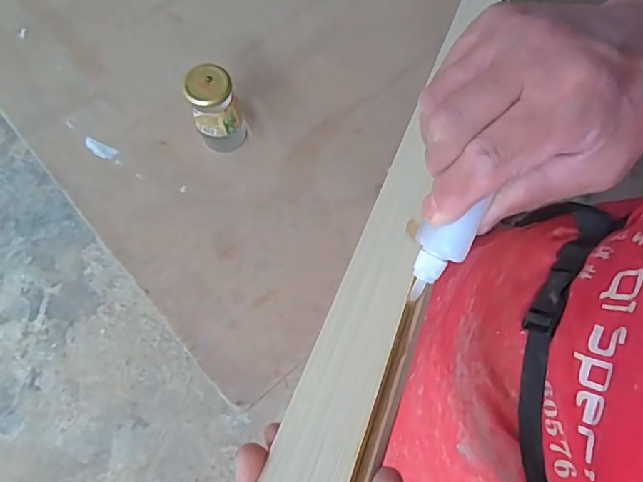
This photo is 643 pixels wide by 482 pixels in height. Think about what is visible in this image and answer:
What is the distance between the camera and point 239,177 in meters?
0.713

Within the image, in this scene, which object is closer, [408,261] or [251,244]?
[408,261]

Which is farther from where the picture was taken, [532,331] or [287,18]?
[287,18]

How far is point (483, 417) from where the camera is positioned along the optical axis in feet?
1.327

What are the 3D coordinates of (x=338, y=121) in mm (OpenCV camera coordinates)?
(25, -174, 738)

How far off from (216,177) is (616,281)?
541mm

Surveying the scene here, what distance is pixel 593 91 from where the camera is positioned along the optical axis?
20.3cm

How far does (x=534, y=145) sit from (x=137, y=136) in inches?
25.44

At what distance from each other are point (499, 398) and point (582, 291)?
0.111m

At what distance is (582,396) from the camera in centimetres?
28.7

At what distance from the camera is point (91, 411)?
140.8 cm

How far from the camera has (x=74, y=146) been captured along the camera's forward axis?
739 millimetres

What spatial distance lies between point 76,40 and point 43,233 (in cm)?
96.1

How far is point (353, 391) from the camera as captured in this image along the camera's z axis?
0.272m

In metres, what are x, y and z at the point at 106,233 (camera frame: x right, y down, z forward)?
(-0.290, -0.010, 0.696)

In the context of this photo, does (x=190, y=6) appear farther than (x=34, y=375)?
No

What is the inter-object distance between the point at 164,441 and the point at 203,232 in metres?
0.914

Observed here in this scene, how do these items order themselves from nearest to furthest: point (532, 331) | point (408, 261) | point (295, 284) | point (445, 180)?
1. point (445, 180)
2. point (408, 261)
3. point (532, 331)
4. point (295, 284)

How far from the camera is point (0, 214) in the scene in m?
1.628

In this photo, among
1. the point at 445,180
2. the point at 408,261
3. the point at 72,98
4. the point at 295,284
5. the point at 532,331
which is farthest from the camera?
the point at 72,98

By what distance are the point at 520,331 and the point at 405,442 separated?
279 millimetres

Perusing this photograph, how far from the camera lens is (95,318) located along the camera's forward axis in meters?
1.503

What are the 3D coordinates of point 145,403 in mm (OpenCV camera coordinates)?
(-479, 444, 1401)
